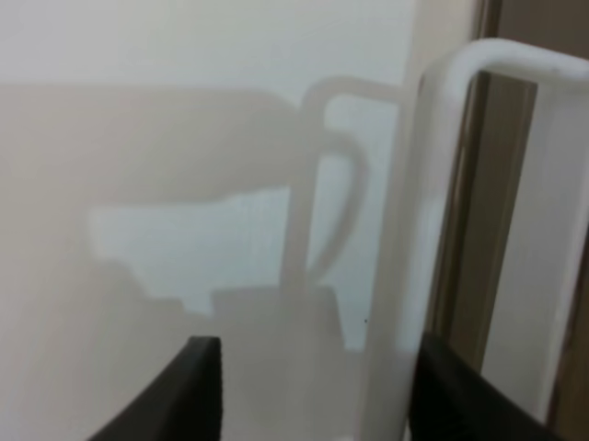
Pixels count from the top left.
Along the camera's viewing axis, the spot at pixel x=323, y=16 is 15.3 cm out.
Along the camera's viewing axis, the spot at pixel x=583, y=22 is 16.8 cm out.
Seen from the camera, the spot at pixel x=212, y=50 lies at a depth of 14.7 cm.
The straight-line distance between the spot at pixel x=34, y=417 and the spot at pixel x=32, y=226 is 5.1 cm.
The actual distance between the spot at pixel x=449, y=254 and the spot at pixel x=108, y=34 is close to 11.3 cm.
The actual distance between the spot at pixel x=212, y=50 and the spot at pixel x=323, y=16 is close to 3.2 cm.
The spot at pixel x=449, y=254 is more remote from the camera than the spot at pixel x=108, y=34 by 2.7 cm.
